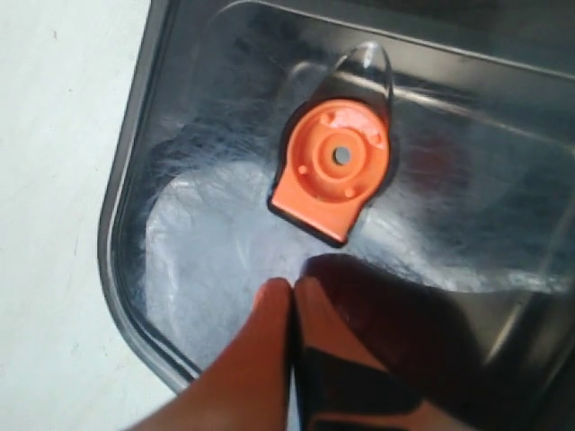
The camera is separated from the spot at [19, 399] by 27.2 cm.
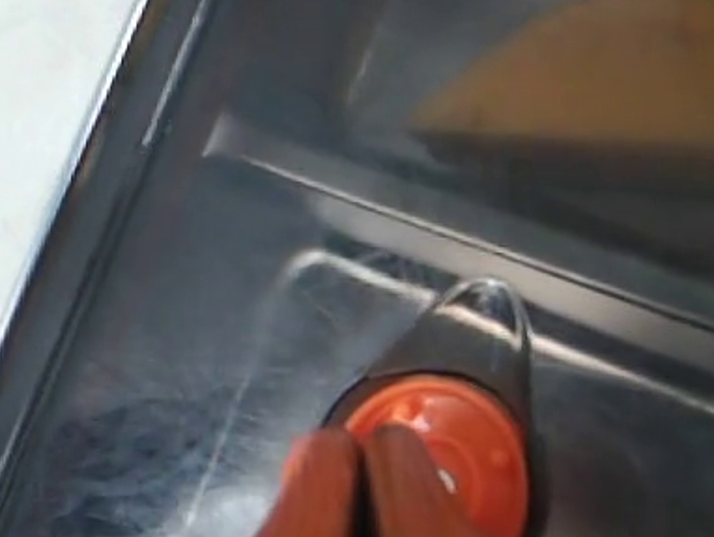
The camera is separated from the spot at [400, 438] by 11.3 cm.
